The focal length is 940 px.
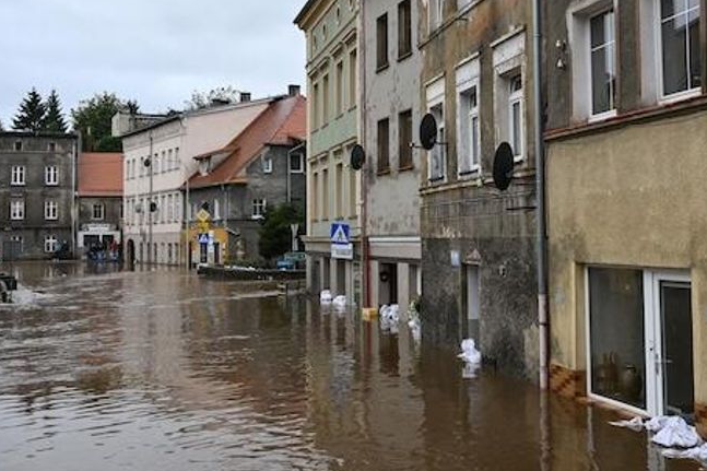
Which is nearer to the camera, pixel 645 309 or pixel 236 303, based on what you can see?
pixel 645 309

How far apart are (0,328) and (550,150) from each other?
17992mm

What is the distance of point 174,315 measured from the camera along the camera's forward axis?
28811 millimetres

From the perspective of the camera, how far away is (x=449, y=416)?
11.6 meters

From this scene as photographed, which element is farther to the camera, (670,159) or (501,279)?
(501,279)

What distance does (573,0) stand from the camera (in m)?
11.9

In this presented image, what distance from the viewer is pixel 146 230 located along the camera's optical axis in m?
76.0

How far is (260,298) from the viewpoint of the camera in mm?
34438

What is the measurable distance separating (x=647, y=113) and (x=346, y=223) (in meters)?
17.0

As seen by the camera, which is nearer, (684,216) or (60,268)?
(684,216)

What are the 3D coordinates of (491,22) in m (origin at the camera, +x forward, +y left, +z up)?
(14.95, -2.22, 3.43)

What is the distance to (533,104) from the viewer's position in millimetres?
13130

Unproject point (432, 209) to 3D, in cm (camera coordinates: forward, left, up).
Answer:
(1806, -152, 50)

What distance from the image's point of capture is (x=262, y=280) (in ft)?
151

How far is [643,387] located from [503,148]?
4267 millimetres

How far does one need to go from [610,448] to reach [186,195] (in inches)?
2324

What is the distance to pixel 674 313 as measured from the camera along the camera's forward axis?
33.1ft

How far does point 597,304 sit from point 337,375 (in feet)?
16.9

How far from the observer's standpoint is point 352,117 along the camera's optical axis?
2810 cm

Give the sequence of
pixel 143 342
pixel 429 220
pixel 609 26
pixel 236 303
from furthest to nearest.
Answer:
pixel 236 303, pixel 143 342, pixel 429 220, pixel 609 26

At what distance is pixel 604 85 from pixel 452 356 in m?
6.56

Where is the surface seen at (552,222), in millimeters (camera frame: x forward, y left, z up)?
(12614, -2692, 176)

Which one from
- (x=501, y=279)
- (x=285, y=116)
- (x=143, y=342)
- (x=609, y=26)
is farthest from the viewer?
(x=285, y=116)
